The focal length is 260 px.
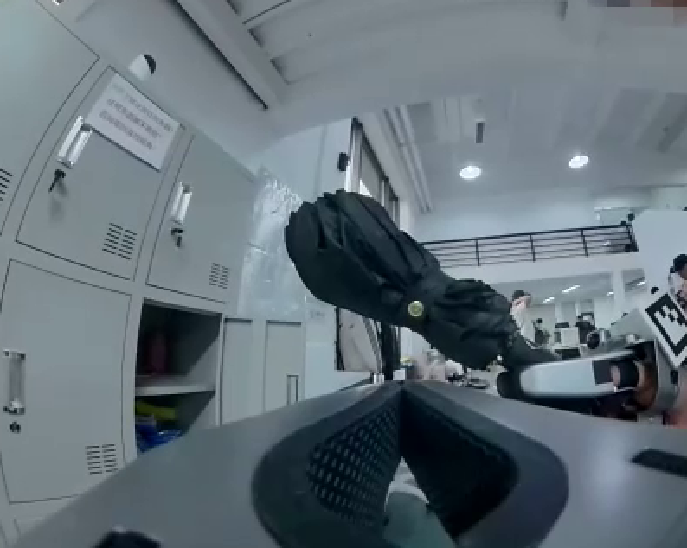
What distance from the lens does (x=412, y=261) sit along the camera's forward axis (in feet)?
0.719

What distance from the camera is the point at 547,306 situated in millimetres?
5139

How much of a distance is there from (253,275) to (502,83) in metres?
1.576

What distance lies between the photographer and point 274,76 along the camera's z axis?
4.797ft

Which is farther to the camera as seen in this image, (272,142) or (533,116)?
(533,116)

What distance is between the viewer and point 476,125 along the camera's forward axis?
4011 millimetres

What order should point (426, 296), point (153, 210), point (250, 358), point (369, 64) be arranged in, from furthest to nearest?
1. point (369, 64)
2. point (250, 358)
3. point (153, 210)
4. point (426, 296)

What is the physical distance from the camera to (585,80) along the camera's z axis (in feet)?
2.725

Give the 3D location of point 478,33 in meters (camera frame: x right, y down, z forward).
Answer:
(0.693, -1.351, 0.989)

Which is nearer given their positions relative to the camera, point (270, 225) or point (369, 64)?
point (270, 225)

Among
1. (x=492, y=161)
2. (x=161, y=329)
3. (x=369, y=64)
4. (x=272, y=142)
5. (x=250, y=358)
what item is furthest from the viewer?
(x=492, y=161)

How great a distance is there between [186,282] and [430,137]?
5.262 m

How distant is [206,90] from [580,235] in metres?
7.449

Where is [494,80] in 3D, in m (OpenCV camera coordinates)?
(0.776, -1.059, 1.046)

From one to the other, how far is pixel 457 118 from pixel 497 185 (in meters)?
2.308

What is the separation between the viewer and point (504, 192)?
557.7cm

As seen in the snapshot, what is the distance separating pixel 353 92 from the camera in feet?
4.394

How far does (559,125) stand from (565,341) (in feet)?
13.119

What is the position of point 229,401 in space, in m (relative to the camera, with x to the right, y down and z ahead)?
(-0.334, 0.364, 0.705)

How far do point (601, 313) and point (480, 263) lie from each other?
3.364 meters

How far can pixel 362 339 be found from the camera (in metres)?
2.313

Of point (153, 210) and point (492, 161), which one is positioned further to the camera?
point (492, 161)

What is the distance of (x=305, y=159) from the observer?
2074mm
